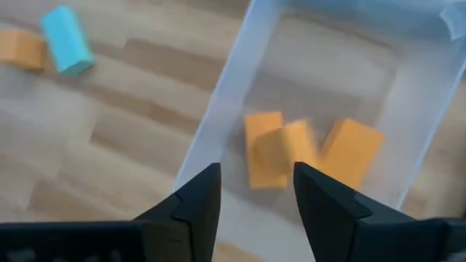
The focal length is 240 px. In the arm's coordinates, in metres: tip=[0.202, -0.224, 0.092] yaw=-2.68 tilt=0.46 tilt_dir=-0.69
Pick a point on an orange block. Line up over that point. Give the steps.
Orange block: at (23, 46)
Spot straight below the gripper: (270, 161)
Error right in the picture ≈ -0.239 m
Error up in the picture ≈ 0.108 m
Picture right, in the arm's axes = (cos(yaw), sin(yaw)) = (cos(-2.68), sin(-2.68)) = (-0.895, -0.445)
Picture up, in the arm's axes = (-sin(yaw), cos(yaw)) = (0.445, -0.895)
Move = error right · picture right + error up · picture up = -0.239 · (-0.895, -0.445) + 0.108 · (0.445, -0.895) = (0.262, 0.010) m
Target = tip + move = (0.202, -0.224) + (0.262, 0.010) = (0.464, -0.214) m
Length of the move = √(0.262² + 0.010²) = 0.262 m
Already lined up (within 0.02 m)? 0.262 ≥ 0.02, so no
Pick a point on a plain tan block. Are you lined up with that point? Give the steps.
Plain tan block: at (267, 177)
Spot straight below the gripper: (270, 161)
Error right in the picture ≈ -0.003 m
Error up in the picture ≈ -0.014 m
Picture right, in the arm's axes = (cos(yaw), sin(yaw)) = (cos(-2.68), sin(-2.68)) = (-0.895, -0.445)
Picture up, in the arm's axes = (-sin(yaw), cos(yaw)) = (0.445, -0.895)
Move = error right · picture right + error up · picture up = -0.003 · (-0.895, -0.445) + (-0.014) · (0.445, -0.895) = (-0.004, 0.014) m
Target = tip + move = (0.202, -0.224) + (-0.004, 0.014) = (0.198, -0.210) m
Length of the move = √((-0.004)² + 0.014²) = 0.015 m
Lined up (within 0.02 m)? 0.015 < 0.02, so yes
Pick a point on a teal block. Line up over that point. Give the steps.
Teal block: at (65, 36)
Spot straight below the gripper: (270, 161)
Error right in the picture ≈ -0.199 m
Error up in the picture ≈ 0.119 m
Picture right, in the arm's axes = (cos(yaw), sin(yaw)) = (cos(-2.68), sin(-2.68)) = (-0.895, -0.445)
Picture up, in the arm's axes = (-sin(yaw), cos(yaw)) = (0.445, -0.895)
Move = error right · picture right + error up · picture up = -0.199 · (-0.895, -0.445) + 0.119 · (0.445, -0.895) = (0.231, -0.018) m
Target = tip + move = (0.202, -0.224) + (0.231, -0.018) = (0.433, -0.242) m
Length of the move = √(0.231² + (-0.018)²) = 0.232 m
Already lined up (within 0.02 m)? 0.232 ≥ 0.02, so no
